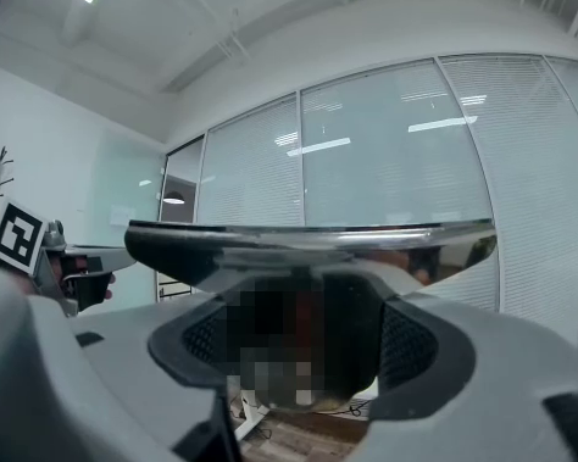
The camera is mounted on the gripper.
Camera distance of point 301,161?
That's 1.180 meters.

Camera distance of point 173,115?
That's 2.268 meters.

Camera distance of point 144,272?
That's 2.013 meters.

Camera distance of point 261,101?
That's 1.383 meters.

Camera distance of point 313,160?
That's 1.140 meters.

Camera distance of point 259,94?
That's 1.424 meters.

